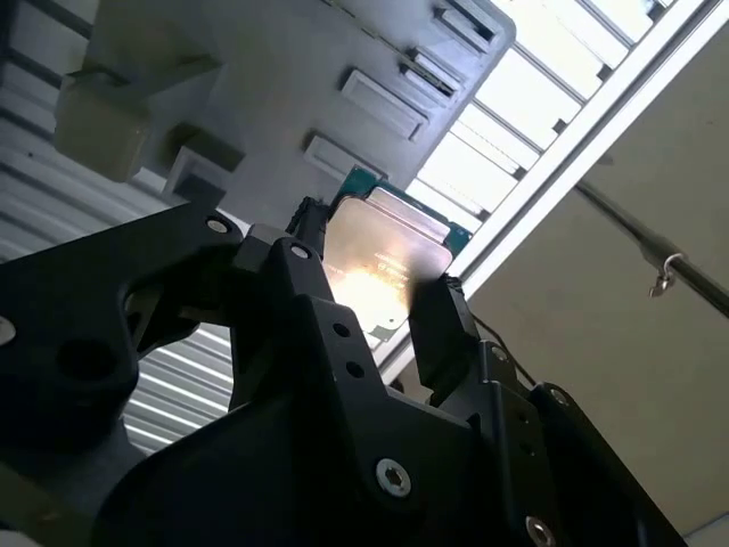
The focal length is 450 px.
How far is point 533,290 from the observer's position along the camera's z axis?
53.12 inches

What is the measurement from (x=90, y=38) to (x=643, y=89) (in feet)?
1.150

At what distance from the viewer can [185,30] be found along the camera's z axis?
0.881ft

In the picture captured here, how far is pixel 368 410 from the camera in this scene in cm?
7.0

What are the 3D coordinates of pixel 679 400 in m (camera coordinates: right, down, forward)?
(1.129, 0.457, 1.594)

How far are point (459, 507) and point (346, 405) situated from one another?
2.4cm

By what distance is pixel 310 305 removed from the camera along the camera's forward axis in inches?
3.42

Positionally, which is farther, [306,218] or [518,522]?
[306,218]

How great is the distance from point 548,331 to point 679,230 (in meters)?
0.464

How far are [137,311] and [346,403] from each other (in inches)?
1.75

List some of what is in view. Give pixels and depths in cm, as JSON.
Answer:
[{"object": "cpu", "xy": [382, 256], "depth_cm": 13.8}]

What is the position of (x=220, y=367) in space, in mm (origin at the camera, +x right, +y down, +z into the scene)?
(-134, 89, 420)

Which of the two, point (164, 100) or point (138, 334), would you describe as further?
point (164, 100)

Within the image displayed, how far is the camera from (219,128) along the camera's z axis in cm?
29.9

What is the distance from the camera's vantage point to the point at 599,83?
0.965 ft

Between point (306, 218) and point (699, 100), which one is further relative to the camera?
point (699, 100)

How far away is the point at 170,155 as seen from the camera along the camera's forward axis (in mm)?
309

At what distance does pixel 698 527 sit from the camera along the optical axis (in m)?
2.052
